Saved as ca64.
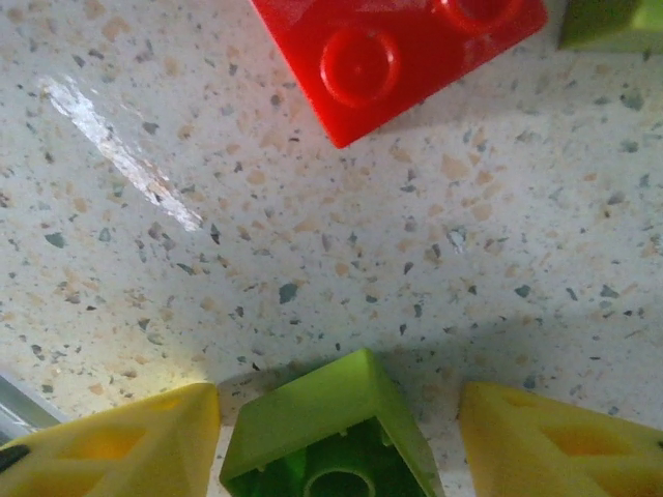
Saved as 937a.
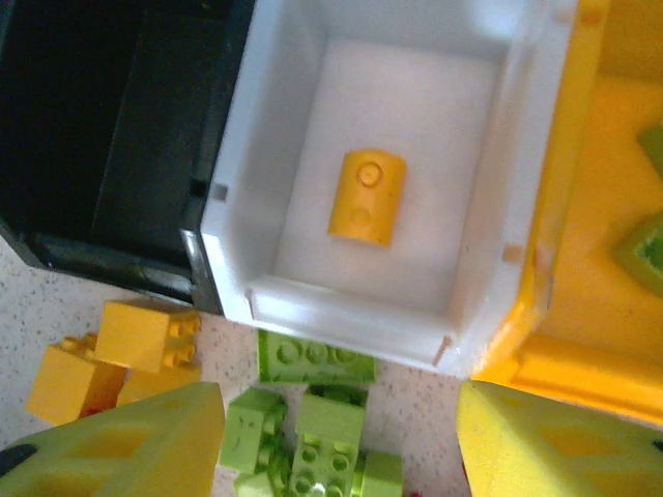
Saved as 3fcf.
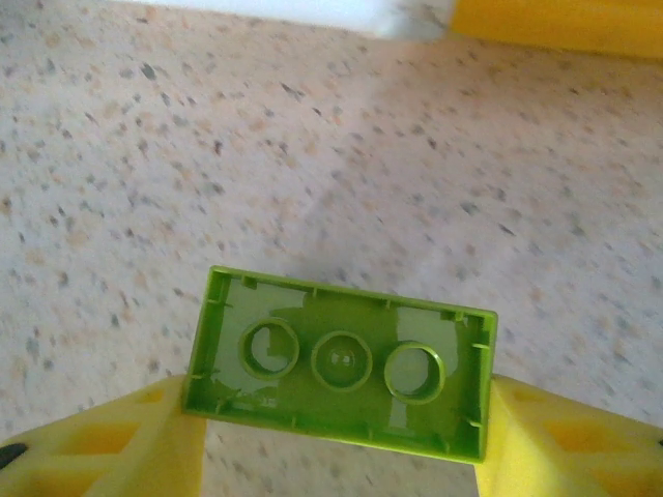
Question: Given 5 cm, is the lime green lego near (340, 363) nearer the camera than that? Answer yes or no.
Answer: No

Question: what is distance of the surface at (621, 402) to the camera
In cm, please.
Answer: 10.8 cm

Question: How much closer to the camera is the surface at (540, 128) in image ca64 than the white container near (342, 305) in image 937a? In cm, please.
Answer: 11.2 cm

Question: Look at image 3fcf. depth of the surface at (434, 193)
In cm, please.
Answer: 11.3 cm

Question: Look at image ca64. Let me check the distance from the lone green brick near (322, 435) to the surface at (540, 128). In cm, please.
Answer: 6.7 cm

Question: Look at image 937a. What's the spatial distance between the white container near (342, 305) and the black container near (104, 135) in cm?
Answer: 18.2 cm

